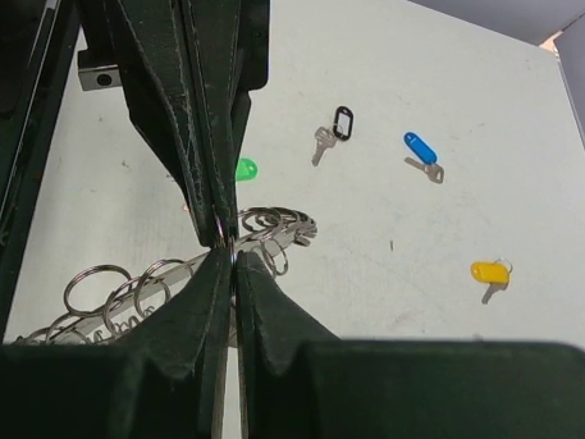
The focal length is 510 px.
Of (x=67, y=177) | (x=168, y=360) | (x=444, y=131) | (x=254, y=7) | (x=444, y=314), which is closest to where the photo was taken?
(x=168, y=360)

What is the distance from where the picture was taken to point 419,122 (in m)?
0.631

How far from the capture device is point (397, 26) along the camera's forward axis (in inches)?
27.22

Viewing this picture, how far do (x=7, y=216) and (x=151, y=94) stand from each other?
266mm

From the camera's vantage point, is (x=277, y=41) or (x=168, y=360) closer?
(x=168, y=360)

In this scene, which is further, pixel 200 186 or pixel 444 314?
pixel 444 314

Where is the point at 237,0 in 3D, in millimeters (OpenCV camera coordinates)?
(-17, -67, 151)

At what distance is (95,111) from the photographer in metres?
0.446

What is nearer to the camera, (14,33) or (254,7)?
(254,7)

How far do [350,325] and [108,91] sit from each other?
12.47 inches

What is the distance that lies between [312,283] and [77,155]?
242 mm

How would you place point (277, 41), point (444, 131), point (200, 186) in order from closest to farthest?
point (200, 186) → point (277, 41) → point (444, 131)

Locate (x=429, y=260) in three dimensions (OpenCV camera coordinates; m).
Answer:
(0.144, 0.043, 0.551)

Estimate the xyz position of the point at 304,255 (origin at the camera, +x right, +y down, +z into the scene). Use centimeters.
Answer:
(1.0, 3.4, 48.5)

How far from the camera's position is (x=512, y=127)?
70.9 cm

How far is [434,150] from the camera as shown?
24.51 inches

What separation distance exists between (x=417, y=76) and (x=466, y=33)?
0.505 feet

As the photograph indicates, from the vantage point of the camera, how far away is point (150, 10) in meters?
0.142

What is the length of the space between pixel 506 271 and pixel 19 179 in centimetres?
51.4

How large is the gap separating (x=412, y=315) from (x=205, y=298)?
0.440 meters

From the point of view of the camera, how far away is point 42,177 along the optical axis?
403mm

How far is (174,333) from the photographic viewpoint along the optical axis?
0.085 m

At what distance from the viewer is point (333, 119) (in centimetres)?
57.2
